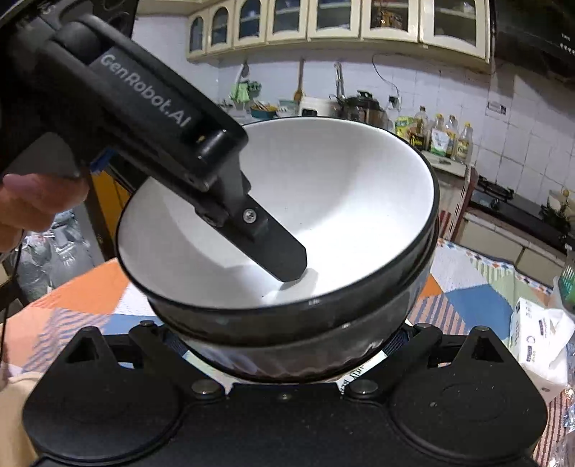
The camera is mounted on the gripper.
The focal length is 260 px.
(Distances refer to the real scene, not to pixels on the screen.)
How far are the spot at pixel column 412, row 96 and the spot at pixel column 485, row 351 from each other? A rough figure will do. Roughly 171 cm.
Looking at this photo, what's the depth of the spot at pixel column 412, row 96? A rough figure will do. Roughly 129 cm.
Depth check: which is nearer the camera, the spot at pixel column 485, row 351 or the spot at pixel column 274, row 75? The spot at pixel column 485, row 351.
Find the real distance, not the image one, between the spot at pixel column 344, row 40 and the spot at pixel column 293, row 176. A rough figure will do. Roughly 157 cm.
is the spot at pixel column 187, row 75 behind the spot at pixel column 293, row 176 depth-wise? Yes.
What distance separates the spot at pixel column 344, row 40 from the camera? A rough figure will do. Roughly 116 cm.
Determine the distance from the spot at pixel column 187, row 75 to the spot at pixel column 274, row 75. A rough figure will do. Roughly 90 cm.
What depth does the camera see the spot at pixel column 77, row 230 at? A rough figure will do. Roughly 110 cm.
